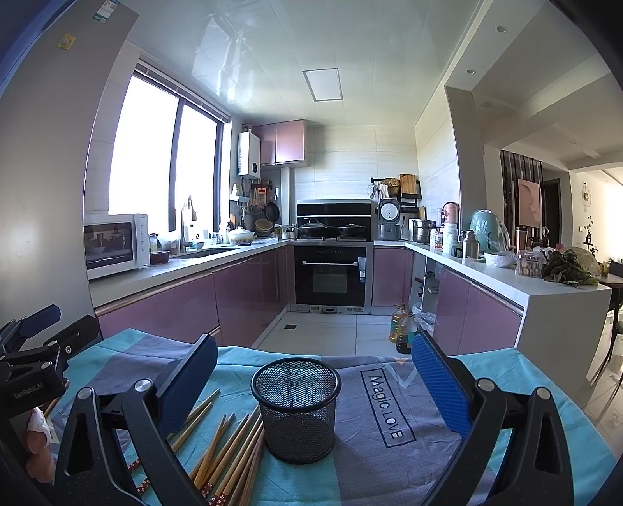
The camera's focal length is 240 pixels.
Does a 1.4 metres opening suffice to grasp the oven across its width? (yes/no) Yes.
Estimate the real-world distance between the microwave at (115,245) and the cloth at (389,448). About 1.090 metres.
